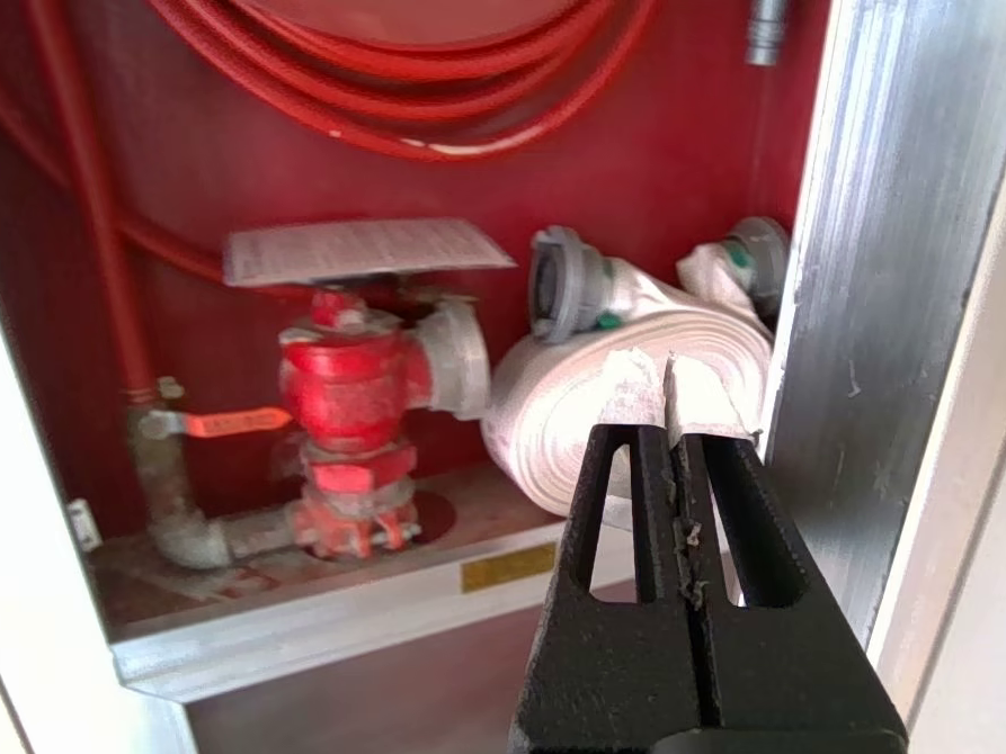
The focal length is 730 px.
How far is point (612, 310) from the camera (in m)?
0.693
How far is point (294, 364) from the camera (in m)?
0.585
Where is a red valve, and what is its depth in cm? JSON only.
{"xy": [348, 387], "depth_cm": 58.5}
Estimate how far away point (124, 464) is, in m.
0.649
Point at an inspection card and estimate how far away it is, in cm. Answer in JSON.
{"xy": [362, 250], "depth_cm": 55.9}
